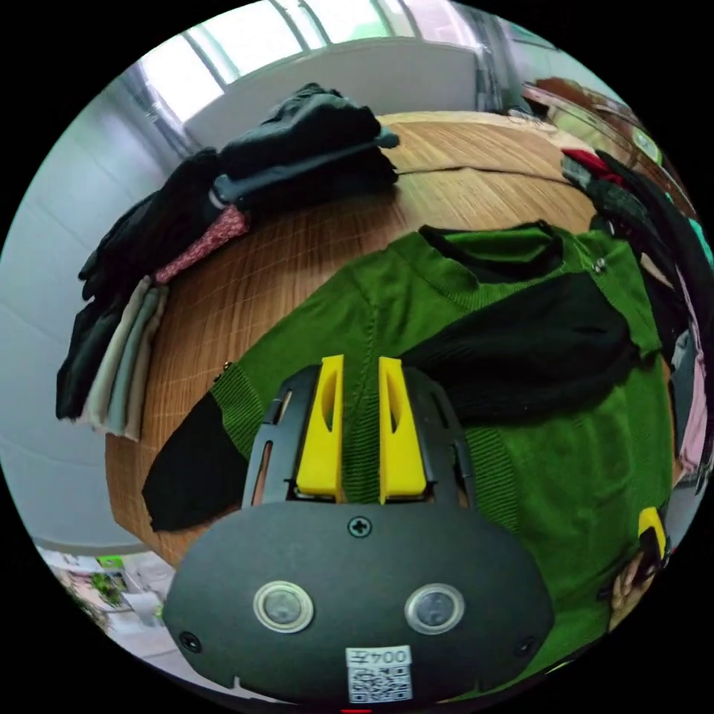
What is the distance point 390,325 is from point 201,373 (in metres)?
0.314

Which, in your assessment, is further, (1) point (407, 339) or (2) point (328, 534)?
(1) point (407, 339)

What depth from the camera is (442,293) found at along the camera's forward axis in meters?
0.231

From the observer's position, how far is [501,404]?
6.89 inches

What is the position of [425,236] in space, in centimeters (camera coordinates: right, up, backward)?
(9.1, 18.0, -25.5)

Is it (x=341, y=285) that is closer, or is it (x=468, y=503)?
(x=468, y=503)

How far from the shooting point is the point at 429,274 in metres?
0.241

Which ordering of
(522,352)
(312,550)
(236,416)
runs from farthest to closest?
(236,416) > (522,352) > (312,550)

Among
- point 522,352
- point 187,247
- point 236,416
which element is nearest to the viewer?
point 522,352

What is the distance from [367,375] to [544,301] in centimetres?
23.9

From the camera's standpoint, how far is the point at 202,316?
339mm

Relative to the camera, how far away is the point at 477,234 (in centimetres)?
23.8

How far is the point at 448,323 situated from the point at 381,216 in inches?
9.16

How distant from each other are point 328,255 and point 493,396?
0.297m

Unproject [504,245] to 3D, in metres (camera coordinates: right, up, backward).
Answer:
(0.201, 0.166, -0.223)

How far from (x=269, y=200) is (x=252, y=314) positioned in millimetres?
264

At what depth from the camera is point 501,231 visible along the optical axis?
0.229 metres

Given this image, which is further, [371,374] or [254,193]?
[254,193]

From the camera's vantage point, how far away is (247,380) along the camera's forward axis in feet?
0.822

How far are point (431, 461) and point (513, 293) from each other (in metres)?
0.244

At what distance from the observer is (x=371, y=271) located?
25.3cm

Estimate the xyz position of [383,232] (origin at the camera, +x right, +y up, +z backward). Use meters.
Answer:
(0.036, 0.209, -0.292)

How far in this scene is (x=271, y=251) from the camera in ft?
1.127
